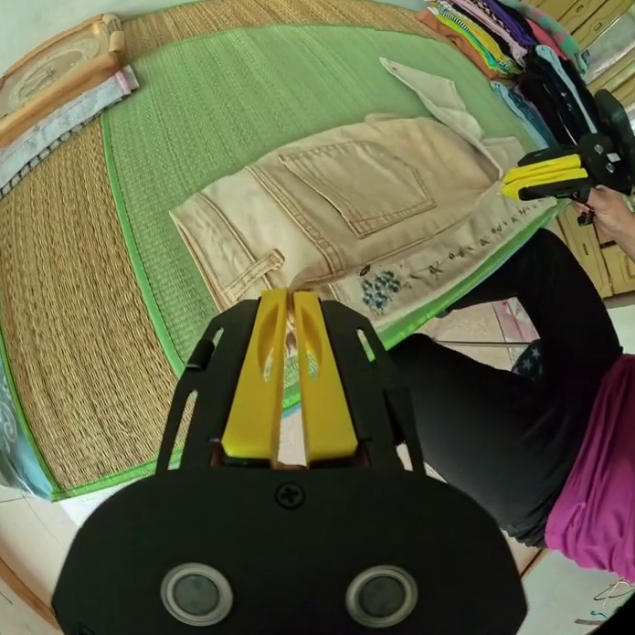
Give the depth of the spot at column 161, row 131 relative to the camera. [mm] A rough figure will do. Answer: From the viewpoint of this photo, the spot at column 161, row 131 is 410 millimetres away.
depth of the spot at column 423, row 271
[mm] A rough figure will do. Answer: Seen from the camera, the spot at column 423, row 271 lies at a depth of 520 millimetres.
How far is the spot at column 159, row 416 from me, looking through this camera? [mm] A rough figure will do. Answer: By my estimate, the spot at column 159, row 416 is 384 millimetres from the camera.
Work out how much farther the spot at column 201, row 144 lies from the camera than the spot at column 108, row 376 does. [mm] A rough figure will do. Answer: The depth gap between the spot at column 108, row 376 and the farther spot at column 201, row 144 is 69 millimetres.
